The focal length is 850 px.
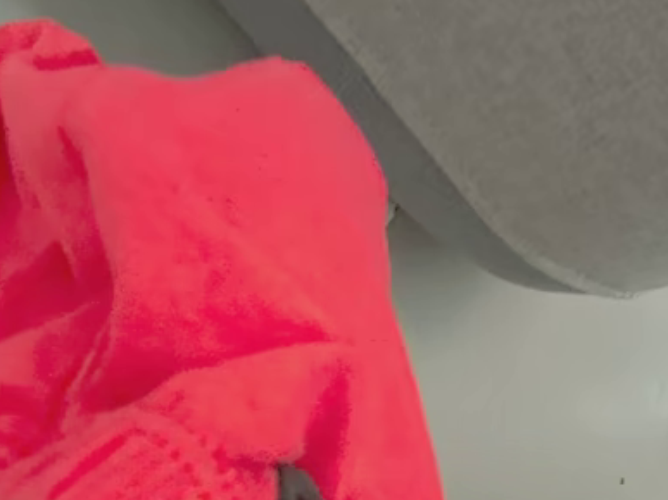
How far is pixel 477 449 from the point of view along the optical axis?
0.460 m

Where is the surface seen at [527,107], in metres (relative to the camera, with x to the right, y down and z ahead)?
(0.068, -0.049, 0.327)

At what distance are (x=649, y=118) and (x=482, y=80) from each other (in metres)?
0.058

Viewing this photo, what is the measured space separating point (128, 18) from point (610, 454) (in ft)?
1.182

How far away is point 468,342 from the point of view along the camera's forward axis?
0.480 meters

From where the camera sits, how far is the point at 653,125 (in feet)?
1.026

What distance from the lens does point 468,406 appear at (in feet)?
1.529

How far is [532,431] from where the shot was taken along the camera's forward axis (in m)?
0.484

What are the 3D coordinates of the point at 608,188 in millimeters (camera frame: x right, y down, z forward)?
(101, -21, 338)

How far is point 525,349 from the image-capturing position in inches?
19.70

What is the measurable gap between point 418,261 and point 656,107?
0.187 metres

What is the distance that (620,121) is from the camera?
316 mm

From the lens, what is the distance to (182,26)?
42.6cm

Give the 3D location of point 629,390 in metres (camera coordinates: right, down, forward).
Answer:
(0.181, 0.087, 0.535)

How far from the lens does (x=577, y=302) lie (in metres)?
0.534
